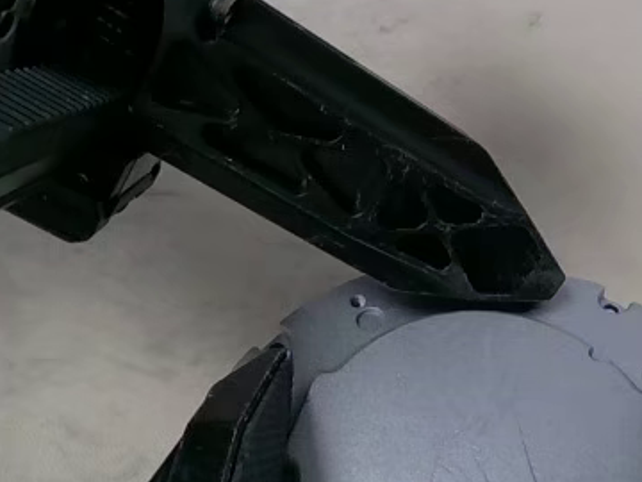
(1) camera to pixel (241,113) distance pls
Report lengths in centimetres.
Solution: approximately 10.8 cm
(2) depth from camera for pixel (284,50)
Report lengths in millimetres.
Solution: approximately 105 mm
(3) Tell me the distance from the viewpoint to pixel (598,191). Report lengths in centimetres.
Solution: approximately 16.6 cm
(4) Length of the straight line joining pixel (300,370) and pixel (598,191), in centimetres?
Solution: approximately 9.7 cm
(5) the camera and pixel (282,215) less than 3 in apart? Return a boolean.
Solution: false
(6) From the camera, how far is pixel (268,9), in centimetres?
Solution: approximately 10.8 cm
